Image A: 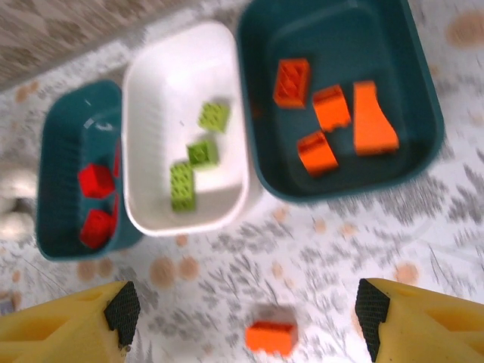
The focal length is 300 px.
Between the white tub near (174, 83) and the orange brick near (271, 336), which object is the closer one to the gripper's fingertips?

The orange brick.

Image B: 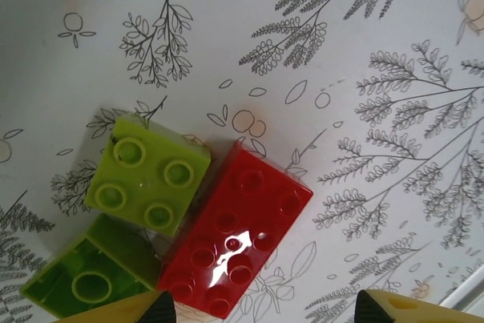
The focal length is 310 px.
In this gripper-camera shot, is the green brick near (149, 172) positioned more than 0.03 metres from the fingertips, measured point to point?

Yes.

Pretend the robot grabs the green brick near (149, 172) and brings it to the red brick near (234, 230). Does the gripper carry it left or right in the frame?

Right.

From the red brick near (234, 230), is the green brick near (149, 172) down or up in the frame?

Up.

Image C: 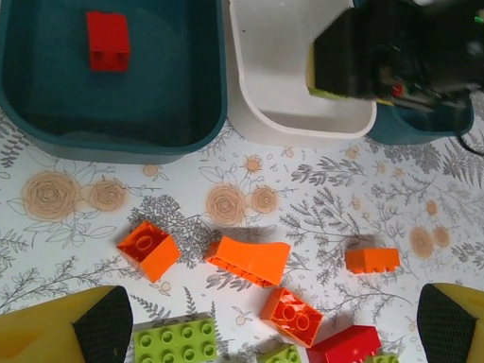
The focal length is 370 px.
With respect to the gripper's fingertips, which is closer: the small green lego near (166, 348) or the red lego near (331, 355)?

The small green lego.

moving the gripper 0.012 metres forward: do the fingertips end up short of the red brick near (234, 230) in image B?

Yes.

